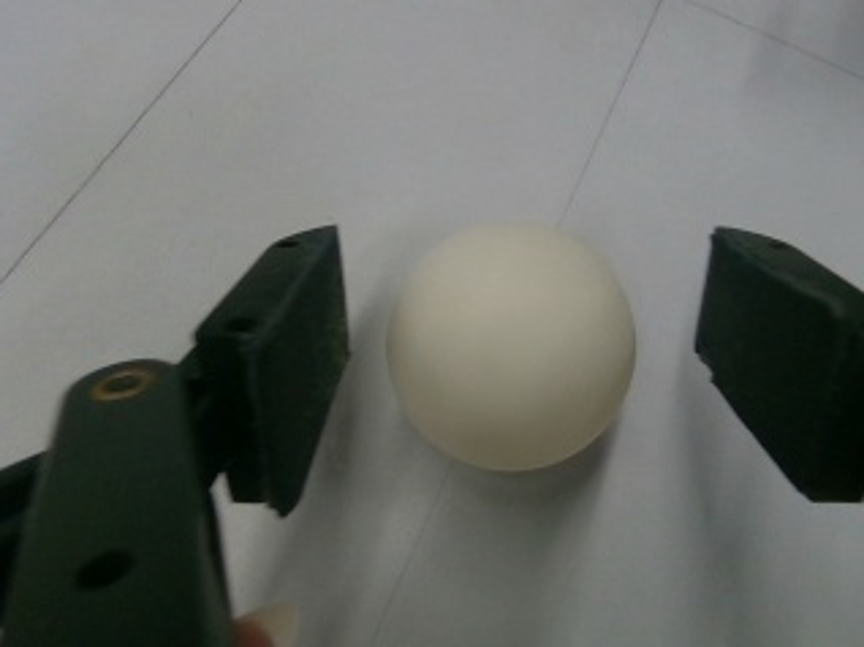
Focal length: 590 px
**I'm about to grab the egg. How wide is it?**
37 millimetres

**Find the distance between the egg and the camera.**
80 millimetres

